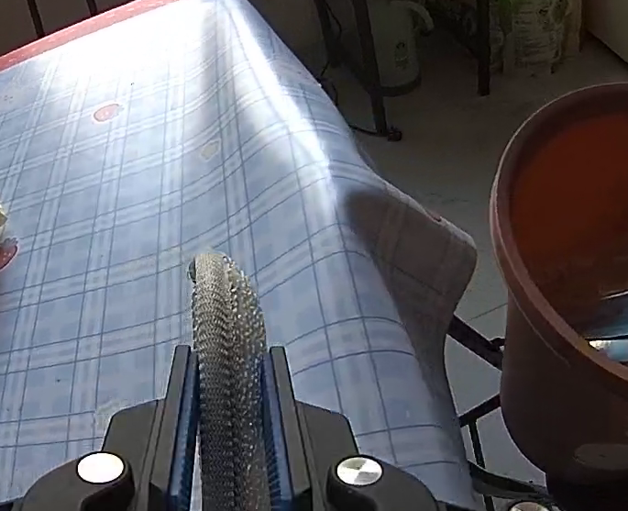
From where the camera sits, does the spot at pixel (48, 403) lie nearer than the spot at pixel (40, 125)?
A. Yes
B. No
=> A
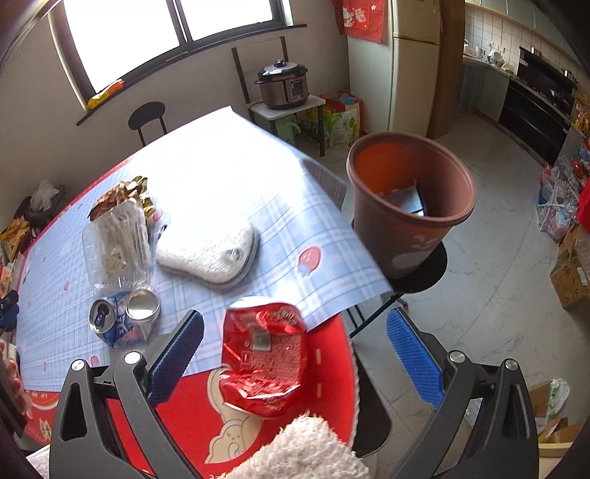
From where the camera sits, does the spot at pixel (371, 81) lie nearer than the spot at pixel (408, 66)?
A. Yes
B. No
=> B
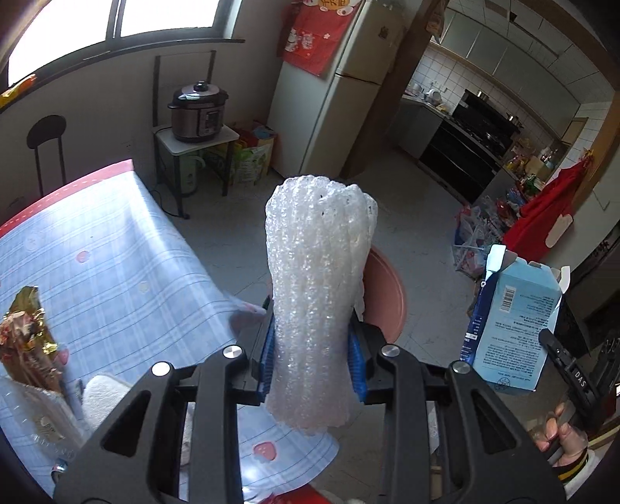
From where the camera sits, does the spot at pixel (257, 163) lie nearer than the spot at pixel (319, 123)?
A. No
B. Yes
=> A
